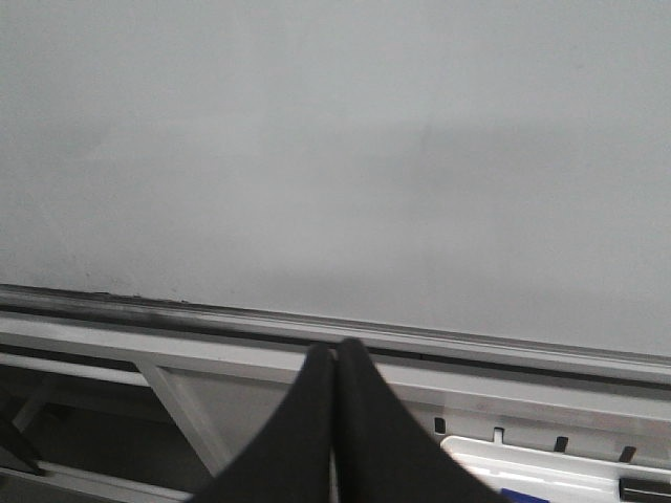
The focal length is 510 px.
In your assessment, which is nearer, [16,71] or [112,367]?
[16,71]

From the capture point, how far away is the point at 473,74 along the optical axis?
0.607ft

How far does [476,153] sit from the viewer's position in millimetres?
205

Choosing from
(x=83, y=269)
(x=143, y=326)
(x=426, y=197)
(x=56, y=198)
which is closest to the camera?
(x=426, y=197)

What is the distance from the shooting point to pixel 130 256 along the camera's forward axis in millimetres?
307

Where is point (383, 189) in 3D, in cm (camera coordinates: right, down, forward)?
(1.9, -2.3, 22.7)

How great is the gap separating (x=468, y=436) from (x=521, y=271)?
0.618ft

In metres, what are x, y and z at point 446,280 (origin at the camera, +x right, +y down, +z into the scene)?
(0.053, 0.020, 0.256)

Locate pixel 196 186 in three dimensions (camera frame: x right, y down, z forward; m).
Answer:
(-0.070, -0.027, 0.253)

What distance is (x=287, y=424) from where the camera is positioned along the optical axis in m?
0.08

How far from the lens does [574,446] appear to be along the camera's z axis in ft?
1.17

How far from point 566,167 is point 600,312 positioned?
85mm

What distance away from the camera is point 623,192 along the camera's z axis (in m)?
0.20

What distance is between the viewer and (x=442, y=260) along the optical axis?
0.25 m

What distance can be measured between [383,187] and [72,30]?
14.3cm

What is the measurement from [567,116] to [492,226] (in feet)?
0.19

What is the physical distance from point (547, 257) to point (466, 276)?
38mm

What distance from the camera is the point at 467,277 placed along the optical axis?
25.1 cm

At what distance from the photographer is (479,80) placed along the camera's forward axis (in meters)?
0.18

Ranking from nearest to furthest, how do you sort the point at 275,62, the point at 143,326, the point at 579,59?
the point at 579,59 → the point at 275,62 → the point at 143,326

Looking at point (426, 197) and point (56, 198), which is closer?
point (426, 197)

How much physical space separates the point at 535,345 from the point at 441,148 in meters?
0.13

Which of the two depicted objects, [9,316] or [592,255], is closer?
[592,255]
